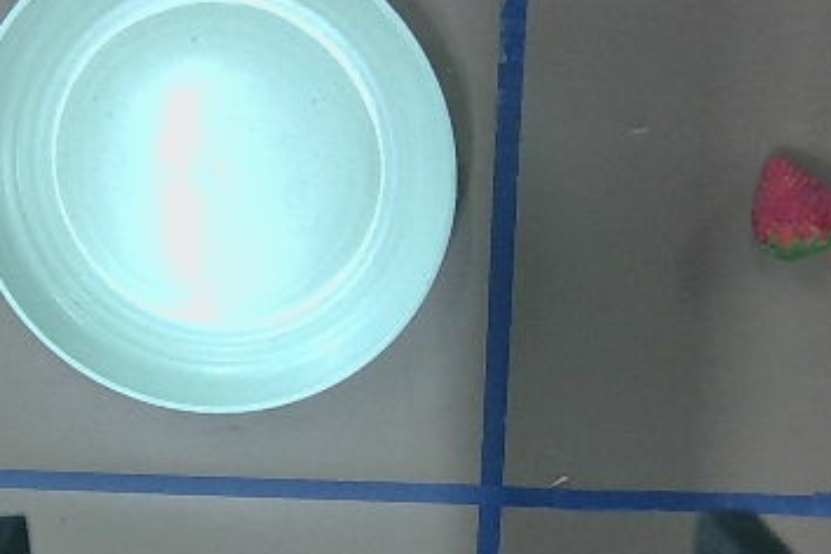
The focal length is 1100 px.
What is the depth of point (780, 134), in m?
0.428
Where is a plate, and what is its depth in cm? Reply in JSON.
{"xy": [207, 158], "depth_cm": 45.0}
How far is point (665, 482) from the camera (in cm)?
47.7
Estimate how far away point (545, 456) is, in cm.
47.9
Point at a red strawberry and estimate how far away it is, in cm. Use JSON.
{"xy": [796, 210], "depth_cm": 41.1}
